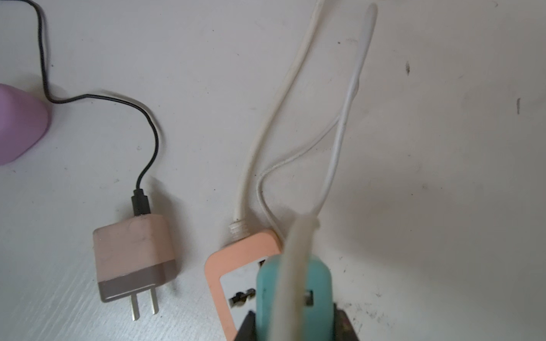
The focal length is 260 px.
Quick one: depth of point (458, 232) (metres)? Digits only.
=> 0.19
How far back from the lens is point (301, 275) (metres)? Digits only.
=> 0.08
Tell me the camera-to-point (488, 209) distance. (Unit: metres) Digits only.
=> 0.19
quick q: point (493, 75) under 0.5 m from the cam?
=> yes
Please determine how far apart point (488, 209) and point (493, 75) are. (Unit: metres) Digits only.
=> 0.11
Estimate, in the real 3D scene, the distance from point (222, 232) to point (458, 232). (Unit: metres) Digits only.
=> 0.18
